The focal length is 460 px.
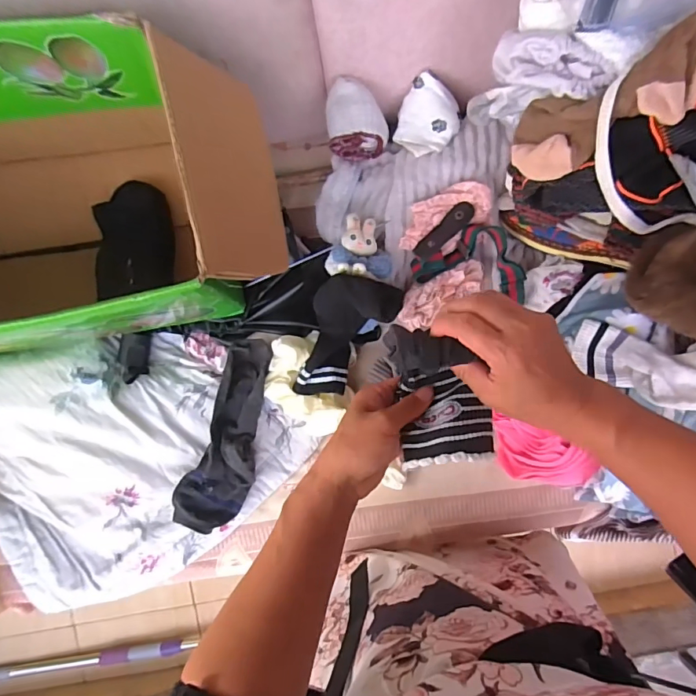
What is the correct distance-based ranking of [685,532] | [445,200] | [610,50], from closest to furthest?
[685,532], [610,50], [445,200]

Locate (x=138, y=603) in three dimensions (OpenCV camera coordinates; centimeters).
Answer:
(-52.9, 65.9, 117.6)

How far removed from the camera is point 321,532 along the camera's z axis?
1.029 ft

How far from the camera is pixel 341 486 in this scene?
324 millimetres

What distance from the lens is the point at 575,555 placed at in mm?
1054

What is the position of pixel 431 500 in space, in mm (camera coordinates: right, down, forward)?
(128, 231, 665)

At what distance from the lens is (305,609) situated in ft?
0.964

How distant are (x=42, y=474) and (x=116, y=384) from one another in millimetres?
157

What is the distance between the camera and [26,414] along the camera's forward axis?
617 millimetres

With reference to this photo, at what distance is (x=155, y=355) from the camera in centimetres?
68.4

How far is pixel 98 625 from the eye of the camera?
45.19 inches

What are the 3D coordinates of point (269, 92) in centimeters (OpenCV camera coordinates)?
(-9.2, -31.1, 61.3)

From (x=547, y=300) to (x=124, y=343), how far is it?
571 millimetres

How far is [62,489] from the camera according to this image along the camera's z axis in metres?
0.656

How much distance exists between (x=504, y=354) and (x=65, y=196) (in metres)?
0.601

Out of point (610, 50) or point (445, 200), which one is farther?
point (445, 200)

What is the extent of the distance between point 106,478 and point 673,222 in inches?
30.03

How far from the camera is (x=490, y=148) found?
60.0 cm

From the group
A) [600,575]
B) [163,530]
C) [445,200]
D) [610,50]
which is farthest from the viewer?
[600,575]

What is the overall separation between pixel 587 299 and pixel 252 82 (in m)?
0.488

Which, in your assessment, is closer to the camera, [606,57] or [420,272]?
[606,57]

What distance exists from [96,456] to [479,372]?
1.814 feet

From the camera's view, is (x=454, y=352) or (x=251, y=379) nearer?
(x=454, y=352)
